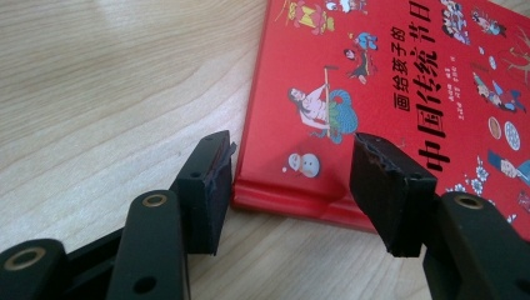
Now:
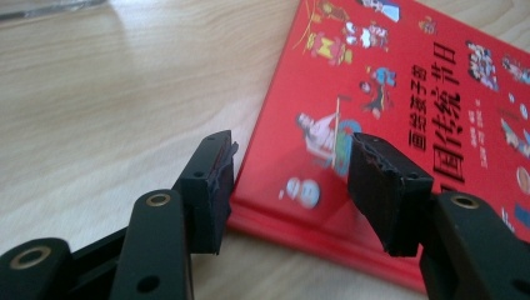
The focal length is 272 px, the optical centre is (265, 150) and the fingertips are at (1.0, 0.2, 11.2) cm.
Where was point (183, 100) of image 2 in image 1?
[161, 58]
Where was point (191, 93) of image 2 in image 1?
[169, 50]
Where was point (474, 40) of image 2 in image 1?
out of view
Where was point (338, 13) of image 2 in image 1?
out of view
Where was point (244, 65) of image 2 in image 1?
[220, 21]
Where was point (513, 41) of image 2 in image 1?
out of view
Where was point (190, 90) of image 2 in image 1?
[167, 48]
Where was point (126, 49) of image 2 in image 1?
[97, 7]
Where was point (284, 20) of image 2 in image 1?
out of view
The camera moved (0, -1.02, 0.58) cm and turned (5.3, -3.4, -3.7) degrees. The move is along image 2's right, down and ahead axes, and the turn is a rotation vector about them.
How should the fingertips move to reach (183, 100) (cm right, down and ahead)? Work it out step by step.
Match in image 1: (161, 58)
Lens distortion: small
Corrected for the turn = (161, 58) rotated by (-5.3, 3.4, 3.7) degrees = (187, 81)
Parallax in y = 81 − 100 = -19 px
Pixels from centre = 81 − 150 = -69 px
Depth = (focal length × move down − pixels from centre × move ahead) / parallax = (272 × (-1.02) − (-69) × 0.58) / (-19) = (-277.44 − (-40.02)) / (-19) = -237.42 / (-19) = 12.5 cm
Right of the camera = (x − centre x) × depth / focal length = (183 − 265) × 12.5 / 272 = -3.8 cm
Down from the camera = (y − centre y) × depth / focal length = (100 − 150) × 12.5 / 272 = -2.3 cm
From the fingertips = (right, down, depth) − fingertips = (-3.8, -2.3, 12.5) − (1.0, 0.2, 11.2) = (-4.8, -2.5, 1.3) cm
Between the fingers? no
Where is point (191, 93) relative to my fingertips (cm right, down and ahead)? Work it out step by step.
Match in image 1: (169, 50)
Lens distortion: small
Corrected for the turn = (169, 50) rotated by (-5.3, 3.4, 3.7) degrees = (195, 74)
Parallax in y = 74 − 93 = -19 px
Pixels from centre = 74 − 150 = -76 px
Depth = (focal length × move down − pixels from centre × move ahead) / parallax = (272 × (-1.02) − (-76) × 0.58) / (-19) = (-277.44 − (-44.08)) / (-19) = -233.36 / (-19) = 12.3 cm
Right of the camera = (x − centre x) × depth / focal length = (191 − 265) × 12.3 / 272 = -3.3 cm
Down from the camera = (y − centre y) × depth / focal length = (93 − 150) × 12.3 / 272 = -2.6 cm
From the fingertips = (right, down, depth) − fingertips = (-3.3, -2.6, 12.3) − (1.0, 0.2, 11.2) = (-4.3, -2.8, 1.1) cm
Between the fingers? no
